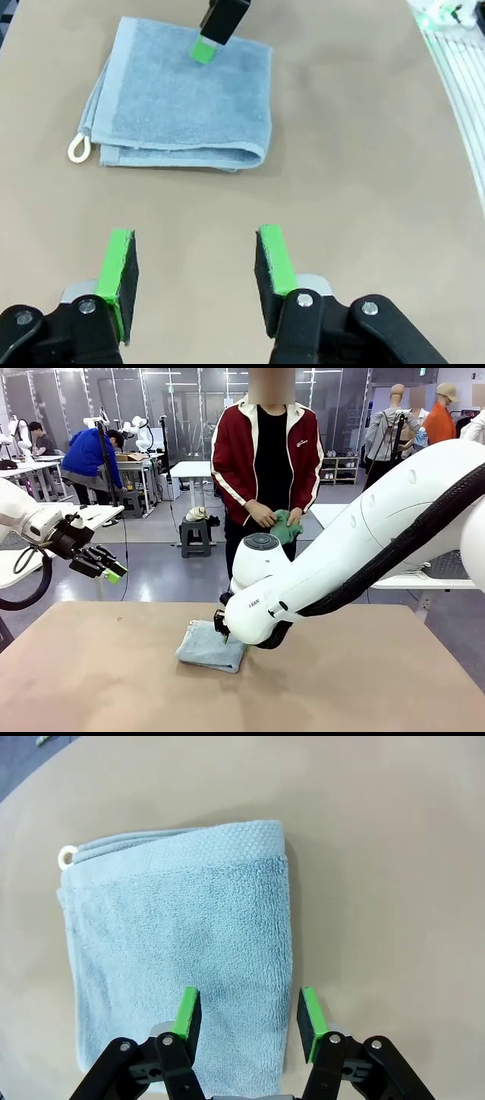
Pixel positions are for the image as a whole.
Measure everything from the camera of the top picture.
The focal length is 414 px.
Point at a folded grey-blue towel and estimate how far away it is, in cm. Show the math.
Location: (186, 98)
Edge pixels: (93, 90), (270, 97)
Size in the image = sqrt((270 - 93)**2 + (97 - 90)**2) = 177 px
Physical size ~ 19.7 cm
Distance = focal length * physical size / size in the image = 414 * 19.7 / 177 = 46.1 cm
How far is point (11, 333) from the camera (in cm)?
8.6
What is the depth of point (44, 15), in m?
0.500
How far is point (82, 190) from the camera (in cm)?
38.6
